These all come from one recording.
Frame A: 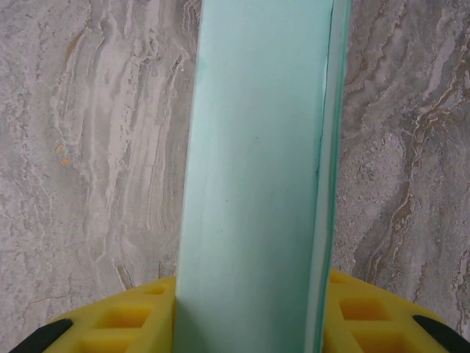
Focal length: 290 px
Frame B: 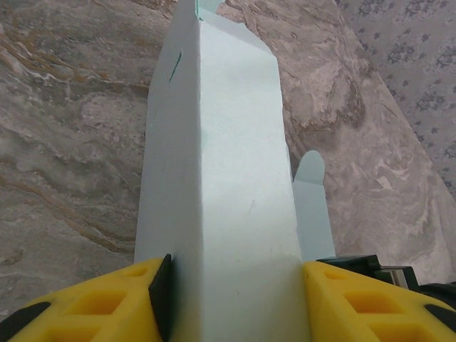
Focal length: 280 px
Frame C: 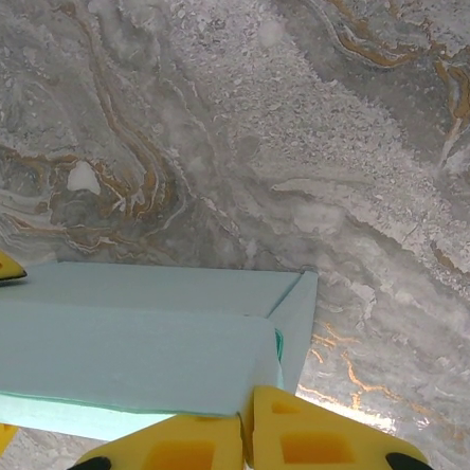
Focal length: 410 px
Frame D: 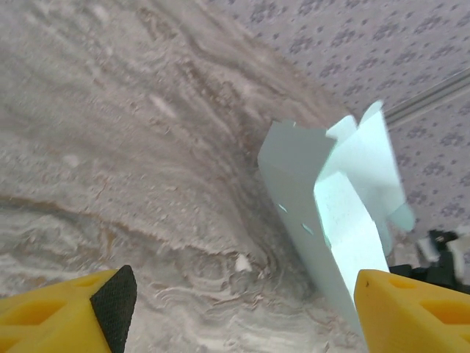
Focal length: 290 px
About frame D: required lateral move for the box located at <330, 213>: right
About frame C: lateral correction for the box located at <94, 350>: left
